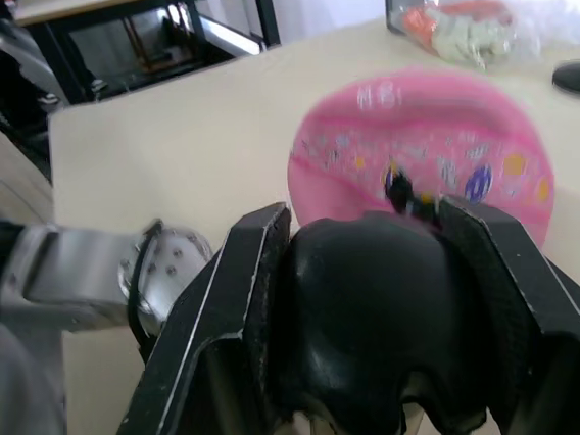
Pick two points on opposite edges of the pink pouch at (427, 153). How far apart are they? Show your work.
True size ≈ 16.8 cm
Opposite edges: (294, 142), (548, 163)
Size in pixels = sqrt((548 - 294)^2 + (163 - 142)^2) = 255 px
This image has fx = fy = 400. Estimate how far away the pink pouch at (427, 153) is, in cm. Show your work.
Depth = focal length * true size / size in pixels = 400 * 16.8 / 255 = 26.4 cm
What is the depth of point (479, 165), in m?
0.24
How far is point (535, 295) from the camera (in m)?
0.06
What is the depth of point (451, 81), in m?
0.25
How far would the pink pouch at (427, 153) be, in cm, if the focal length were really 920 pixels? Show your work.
Depth = focal length * true size / size in pixels = 920 * 16.8 / 255 = 60.6 cm
